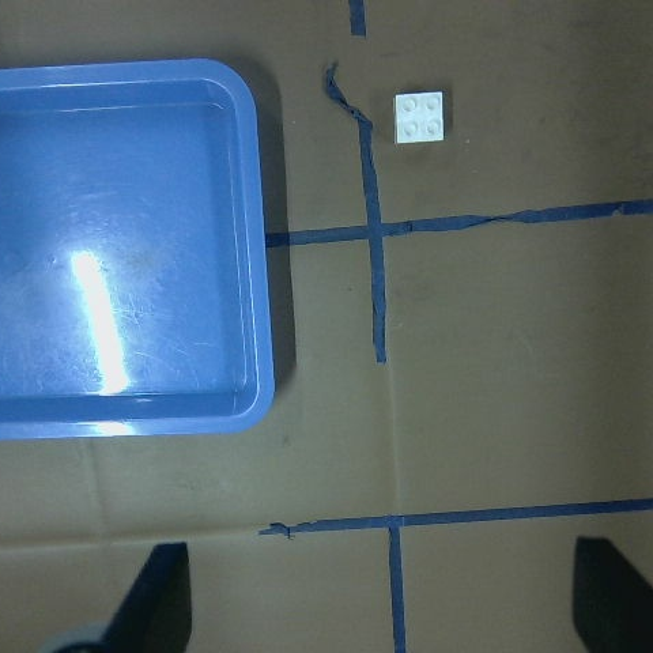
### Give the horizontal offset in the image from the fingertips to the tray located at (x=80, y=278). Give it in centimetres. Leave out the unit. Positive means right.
-20

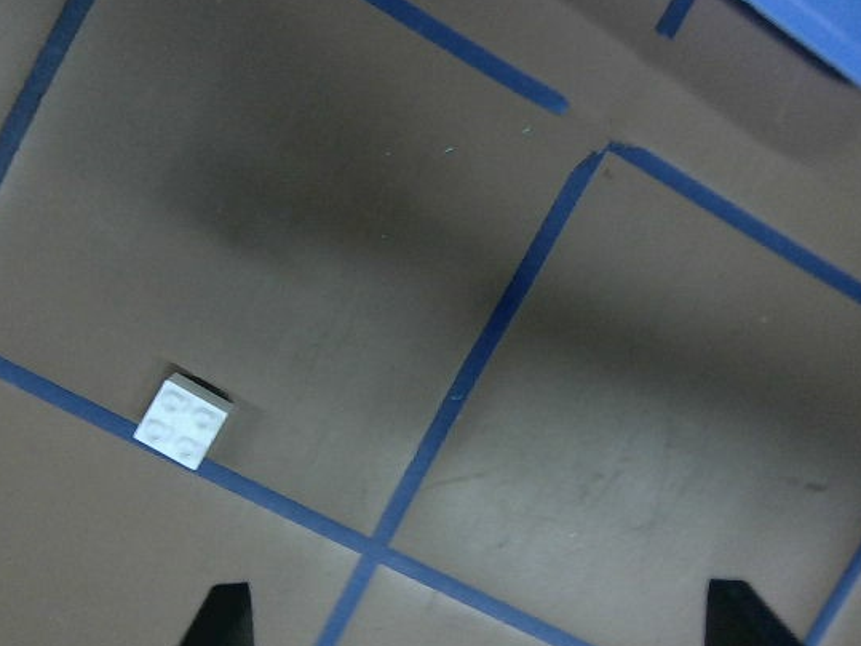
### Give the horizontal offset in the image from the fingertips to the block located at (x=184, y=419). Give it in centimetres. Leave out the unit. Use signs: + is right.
-13

